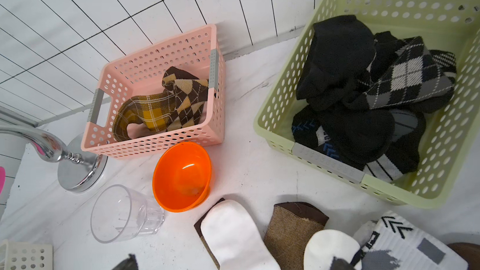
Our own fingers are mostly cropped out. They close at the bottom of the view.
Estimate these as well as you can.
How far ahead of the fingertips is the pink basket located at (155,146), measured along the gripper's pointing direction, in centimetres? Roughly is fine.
29 centimetres
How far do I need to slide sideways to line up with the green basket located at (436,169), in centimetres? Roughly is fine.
Right 21 centimetres
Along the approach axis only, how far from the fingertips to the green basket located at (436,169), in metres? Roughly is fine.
0.12 metres
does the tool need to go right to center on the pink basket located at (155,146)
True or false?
False
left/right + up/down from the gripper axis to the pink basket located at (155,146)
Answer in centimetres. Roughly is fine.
Left 16 centimetres, down 7 centimetres
